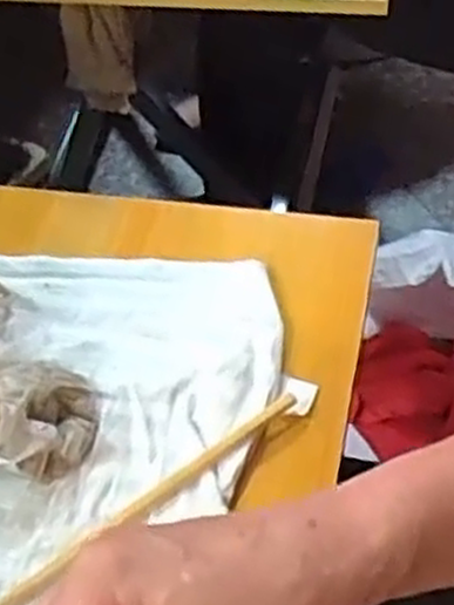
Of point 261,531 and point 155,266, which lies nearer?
point 261,531

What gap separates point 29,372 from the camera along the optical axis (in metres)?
0.48

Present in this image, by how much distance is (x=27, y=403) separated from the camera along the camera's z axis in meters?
0.47

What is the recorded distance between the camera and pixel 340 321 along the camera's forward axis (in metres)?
0.49

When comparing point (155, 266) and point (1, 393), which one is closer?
point (1, 393)

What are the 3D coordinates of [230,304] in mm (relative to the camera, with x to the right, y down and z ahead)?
(2, 1, 504)

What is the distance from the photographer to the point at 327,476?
17.78 inches

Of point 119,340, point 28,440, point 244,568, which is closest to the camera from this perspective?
point 244,568

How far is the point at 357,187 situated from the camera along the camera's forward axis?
49.18 inches

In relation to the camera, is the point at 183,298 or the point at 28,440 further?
the point at 183,298

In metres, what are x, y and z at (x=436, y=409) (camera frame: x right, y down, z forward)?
(0.200, 0.101, 0.851)

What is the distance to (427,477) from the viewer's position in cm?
31.5

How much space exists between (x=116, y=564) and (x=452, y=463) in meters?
0.12

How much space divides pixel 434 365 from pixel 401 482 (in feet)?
1.95

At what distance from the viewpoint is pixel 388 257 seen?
844 millimetres

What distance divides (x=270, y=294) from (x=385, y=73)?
754 mm

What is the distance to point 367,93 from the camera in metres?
1.19

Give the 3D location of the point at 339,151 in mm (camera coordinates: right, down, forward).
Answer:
(158, -210, 1227)

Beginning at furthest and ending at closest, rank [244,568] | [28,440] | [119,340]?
[119,340] → [28,440] → [244,568]

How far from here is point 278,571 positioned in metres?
0.28

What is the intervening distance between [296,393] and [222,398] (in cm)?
3.9

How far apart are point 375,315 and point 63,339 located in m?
0.50

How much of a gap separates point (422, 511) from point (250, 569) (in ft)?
0.20
